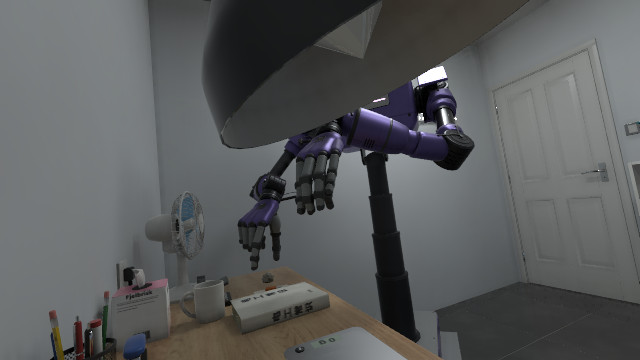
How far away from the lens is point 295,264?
1941 mm

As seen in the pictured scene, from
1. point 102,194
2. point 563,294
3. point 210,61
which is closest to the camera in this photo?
point 210,61

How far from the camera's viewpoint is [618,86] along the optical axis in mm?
2040

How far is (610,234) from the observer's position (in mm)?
2142

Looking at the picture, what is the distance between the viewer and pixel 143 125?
4.421ft

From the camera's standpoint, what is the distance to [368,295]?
212.6cm

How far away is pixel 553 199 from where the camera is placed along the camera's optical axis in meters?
2.476

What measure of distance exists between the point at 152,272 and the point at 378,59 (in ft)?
4.847

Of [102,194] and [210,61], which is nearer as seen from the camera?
[210,61]

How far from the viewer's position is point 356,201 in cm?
219.6

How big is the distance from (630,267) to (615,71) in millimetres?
1478

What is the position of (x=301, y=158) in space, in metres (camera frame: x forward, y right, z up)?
(0.794, -0.054, 0.063)

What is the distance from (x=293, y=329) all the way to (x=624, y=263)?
9.194 feet

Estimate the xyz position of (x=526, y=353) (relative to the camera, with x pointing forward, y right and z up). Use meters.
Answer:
(1.614, 1.222, -1.027)

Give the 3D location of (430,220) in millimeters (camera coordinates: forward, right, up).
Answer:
(2459, 996, -365)

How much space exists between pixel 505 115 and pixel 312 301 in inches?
118.38

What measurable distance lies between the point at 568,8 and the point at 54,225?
346.2 cm

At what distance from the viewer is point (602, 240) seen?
219.1cm

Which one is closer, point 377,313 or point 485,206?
point 377,313

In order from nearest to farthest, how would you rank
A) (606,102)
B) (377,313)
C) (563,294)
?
(377,313)
(606,102)
(563,294)

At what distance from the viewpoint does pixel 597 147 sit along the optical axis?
2175mm

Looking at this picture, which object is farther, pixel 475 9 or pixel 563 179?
pixel 563 179

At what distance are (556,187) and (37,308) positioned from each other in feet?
10.720
